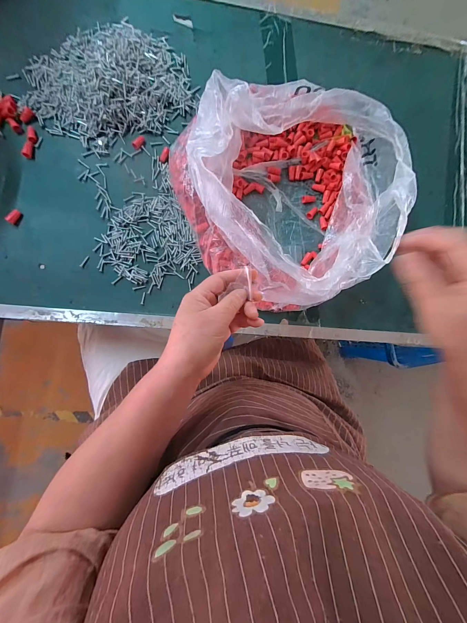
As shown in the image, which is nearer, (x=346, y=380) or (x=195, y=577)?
(x=195, y=577)

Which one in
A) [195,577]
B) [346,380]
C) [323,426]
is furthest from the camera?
[346,380]

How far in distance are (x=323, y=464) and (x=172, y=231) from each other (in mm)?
377

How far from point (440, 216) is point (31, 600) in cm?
71.9

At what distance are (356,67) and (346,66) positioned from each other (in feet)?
0.065

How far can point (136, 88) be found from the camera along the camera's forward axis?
1.361 feet

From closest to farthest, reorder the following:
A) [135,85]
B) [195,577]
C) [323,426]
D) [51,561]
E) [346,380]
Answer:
[195,577] → [51,561] → [323,426] → [135,85] → [346,380]

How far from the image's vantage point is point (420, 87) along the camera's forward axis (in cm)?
50.4

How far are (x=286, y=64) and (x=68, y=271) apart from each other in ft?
1.754

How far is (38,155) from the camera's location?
411mm

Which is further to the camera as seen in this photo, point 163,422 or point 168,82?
point 168,82

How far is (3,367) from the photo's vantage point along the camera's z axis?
1.081m

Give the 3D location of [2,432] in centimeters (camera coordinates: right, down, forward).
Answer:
(-94.3, 49.4, 105.2)

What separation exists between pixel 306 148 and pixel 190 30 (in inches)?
11.52

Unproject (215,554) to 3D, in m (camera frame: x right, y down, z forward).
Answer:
(-0.011, 0.142, 0.151)

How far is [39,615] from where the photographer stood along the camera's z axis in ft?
0.559

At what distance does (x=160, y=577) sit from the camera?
15.2cm

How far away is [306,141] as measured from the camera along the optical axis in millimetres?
456

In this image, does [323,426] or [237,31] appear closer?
[323,426]

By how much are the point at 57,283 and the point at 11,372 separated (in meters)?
1.010

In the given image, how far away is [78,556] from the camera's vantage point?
0.699 feet

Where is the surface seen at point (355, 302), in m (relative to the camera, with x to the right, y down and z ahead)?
(0.217, -0.016, 0.459)

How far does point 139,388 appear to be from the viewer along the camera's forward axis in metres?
0.259
